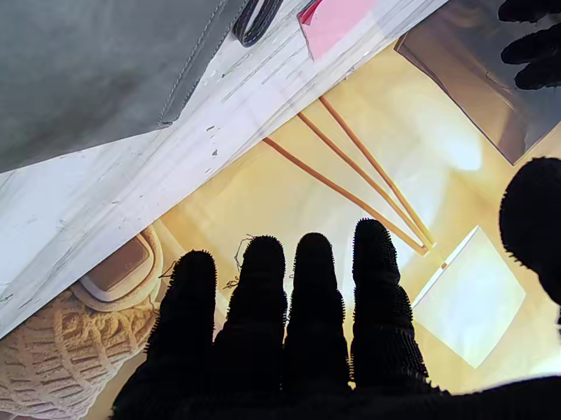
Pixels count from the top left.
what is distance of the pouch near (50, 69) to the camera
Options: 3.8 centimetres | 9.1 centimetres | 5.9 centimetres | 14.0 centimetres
14.0 centimetres
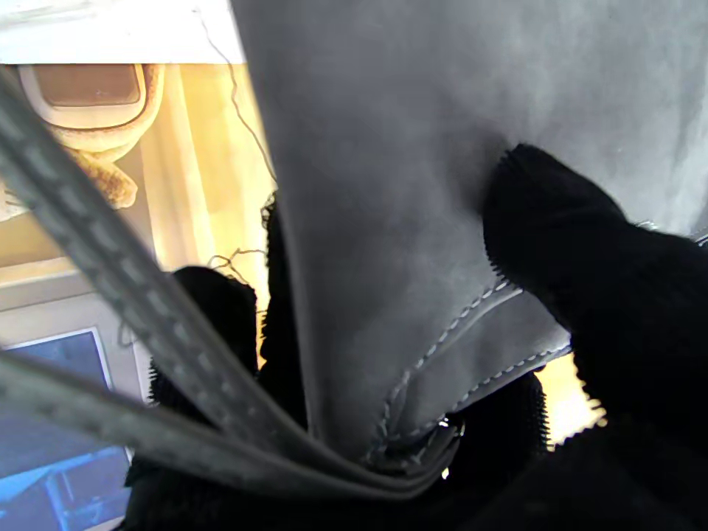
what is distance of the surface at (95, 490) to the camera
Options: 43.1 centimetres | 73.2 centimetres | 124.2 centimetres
43.1 centimetres
